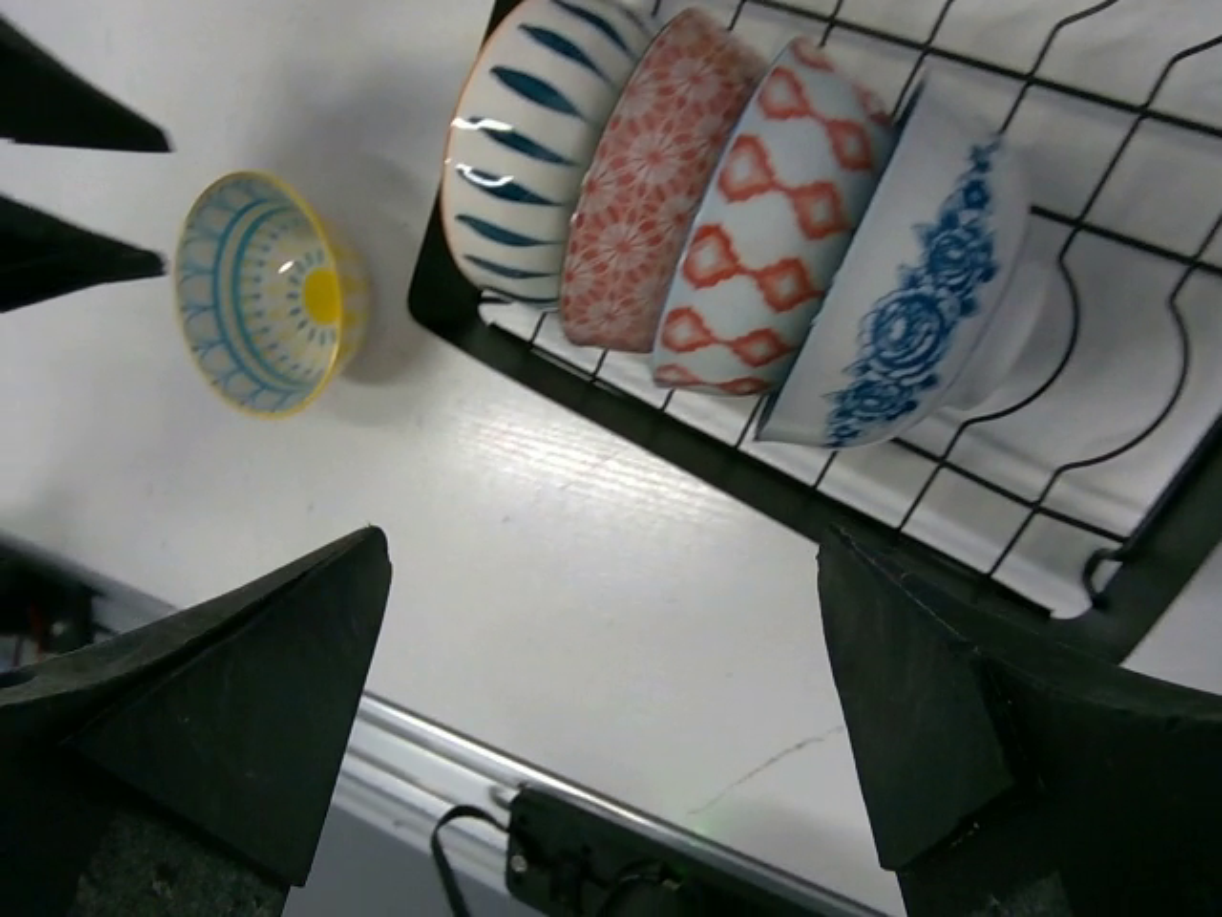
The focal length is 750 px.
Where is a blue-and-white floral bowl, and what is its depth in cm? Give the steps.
Pixel: (919, 287)
Endpoints: (846, 445), (995, 135)
Span in pixels = √((995 − 846)² + (445 − 135)²) = 344 px
Real span ≈ 8.9 cm
Distance from the camera = focal length × real span ÷ span in pixels = 750 × 8.9 ÷ 344 = 19.4 cm
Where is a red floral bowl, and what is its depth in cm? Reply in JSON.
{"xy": [684, 96], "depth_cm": 20.7}
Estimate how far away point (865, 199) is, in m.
0.20
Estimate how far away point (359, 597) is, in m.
0.14
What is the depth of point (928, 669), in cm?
9.4
